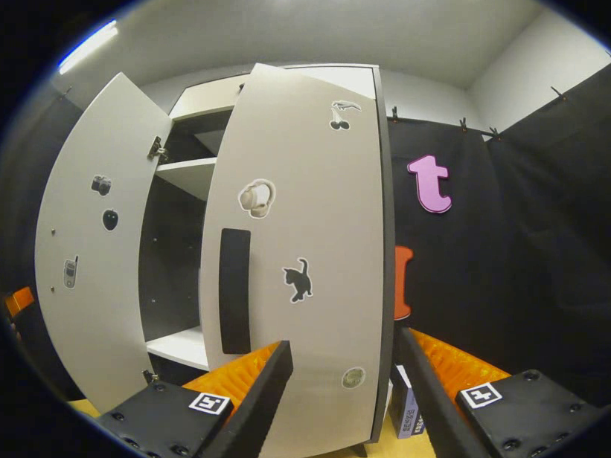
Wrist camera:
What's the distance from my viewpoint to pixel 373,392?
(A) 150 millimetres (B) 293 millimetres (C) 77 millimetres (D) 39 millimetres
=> B
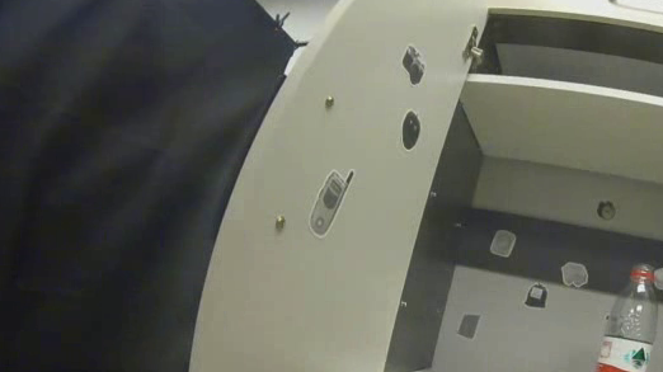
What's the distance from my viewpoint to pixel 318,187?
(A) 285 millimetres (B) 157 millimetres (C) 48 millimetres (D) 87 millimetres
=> A
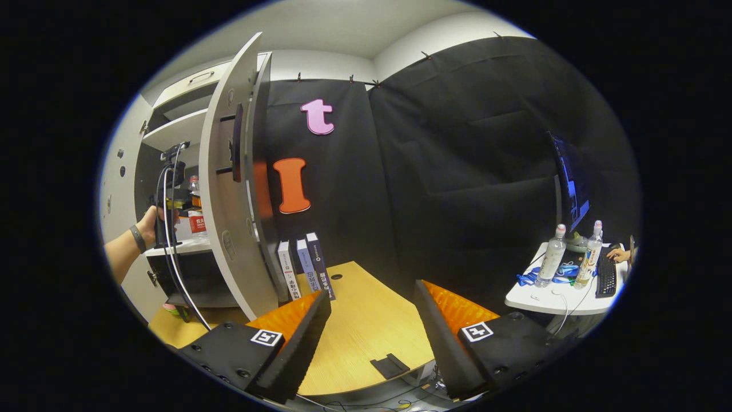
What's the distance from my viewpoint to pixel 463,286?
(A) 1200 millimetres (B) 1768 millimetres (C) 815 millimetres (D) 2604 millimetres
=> C
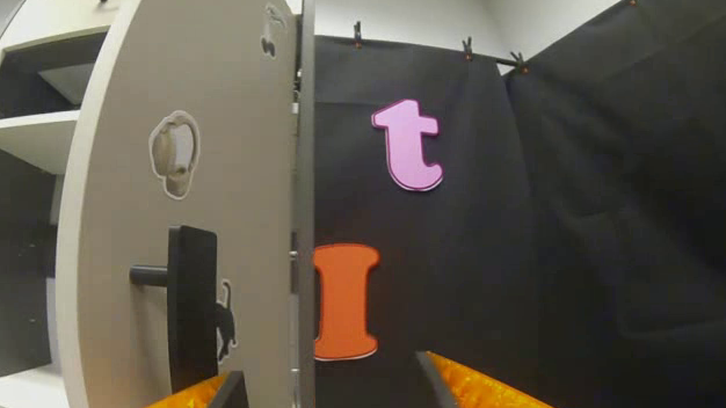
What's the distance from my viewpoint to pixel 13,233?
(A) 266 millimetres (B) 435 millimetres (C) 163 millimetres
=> B
